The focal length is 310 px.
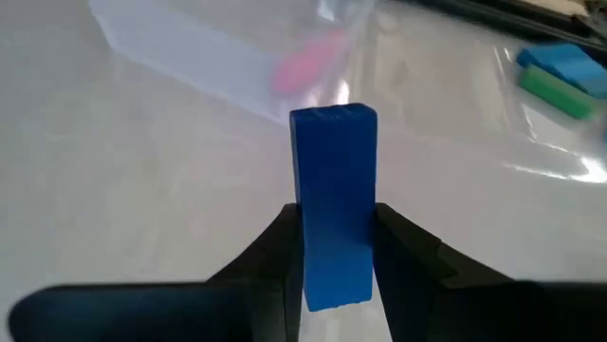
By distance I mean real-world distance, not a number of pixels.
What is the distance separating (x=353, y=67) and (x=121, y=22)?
0.192 metres

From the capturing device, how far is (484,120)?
289 millimetres

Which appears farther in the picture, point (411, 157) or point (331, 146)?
point (411, 157)

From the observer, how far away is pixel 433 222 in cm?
21.4

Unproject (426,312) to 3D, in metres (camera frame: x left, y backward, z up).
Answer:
(-0.025, -0.063, -0.029)

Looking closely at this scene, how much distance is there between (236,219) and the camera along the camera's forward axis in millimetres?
187

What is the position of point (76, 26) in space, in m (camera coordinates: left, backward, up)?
(0.185, -0.249, 0.119)

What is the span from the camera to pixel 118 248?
0.539 ft

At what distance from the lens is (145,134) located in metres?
0.207

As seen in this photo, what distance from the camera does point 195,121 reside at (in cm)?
22.1

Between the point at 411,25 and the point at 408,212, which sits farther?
the point at 411,25

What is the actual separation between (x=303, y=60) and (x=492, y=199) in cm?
19.7

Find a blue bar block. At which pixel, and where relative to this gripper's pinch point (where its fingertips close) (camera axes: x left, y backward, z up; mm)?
(331, 180), offset (2, 15, 16)

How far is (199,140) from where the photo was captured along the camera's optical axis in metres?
0.212

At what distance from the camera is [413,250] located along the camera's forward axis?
0.071 meters

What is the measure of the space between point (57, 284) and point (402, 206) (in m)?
0.204

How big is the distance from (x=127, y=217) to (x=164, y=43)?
0.124 metres
